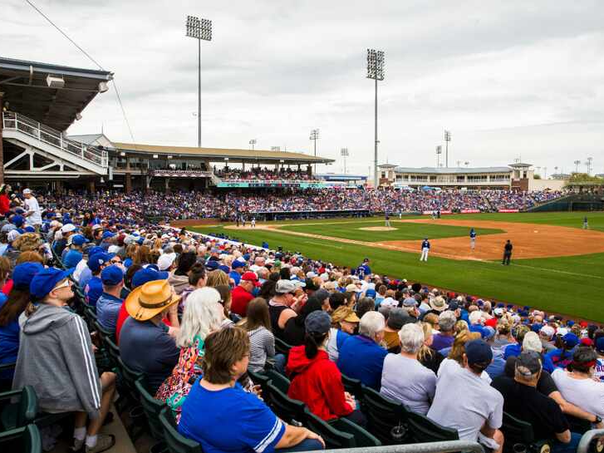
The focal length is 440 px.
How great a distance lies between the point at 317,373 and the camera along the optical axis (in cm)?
401

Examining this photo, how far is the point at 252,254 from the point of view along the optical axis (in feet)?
57.2

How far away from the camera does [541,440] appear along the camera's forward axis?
4253 mm

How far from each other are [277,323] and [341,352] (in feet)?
4.53

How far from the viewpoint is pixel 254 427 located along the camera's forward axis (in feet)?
9.51

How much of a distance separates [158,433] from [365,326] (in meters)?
2.29

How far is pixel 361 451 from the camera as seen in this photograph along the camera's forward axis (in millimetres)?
2595

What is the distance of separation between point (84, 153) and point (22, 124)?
3.42m

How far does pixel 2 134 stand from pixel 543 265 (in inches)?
1122

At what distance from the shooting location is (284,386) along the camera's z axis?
4.39m

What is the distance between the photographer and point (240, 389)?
2.97 meters

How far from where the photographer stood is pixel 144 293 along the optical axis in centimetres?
432

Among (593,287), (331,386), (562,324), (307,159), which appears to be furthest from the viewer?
(307,159)

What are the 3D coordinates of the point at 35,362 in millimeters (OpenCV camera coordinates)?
(-2244, 1147, 3749)

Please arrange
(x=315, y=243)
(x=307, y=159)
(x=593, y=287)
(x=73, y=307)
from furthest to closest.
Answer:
(x=307, y=159) → (x=315, y=243) → (x=593, y=287) → (x=73, y=307)

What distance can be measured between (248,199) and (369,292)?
172ft

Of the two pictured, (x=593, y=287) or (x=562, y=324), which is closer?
(x=562, y=324)

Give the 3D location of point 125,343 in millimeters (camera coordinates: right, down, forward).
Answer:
(-1688, 1123, 4260)

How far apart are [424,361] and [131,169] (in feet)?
185

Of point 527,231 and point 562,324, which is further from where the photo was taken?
point 527,231

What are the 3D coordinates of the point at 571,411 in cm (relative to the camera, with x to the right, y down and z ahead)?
(280, 192, 457)

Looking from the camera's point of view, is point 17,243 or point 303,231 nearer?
point 17,243

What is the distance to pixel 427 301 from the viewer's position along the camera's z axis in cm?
1099
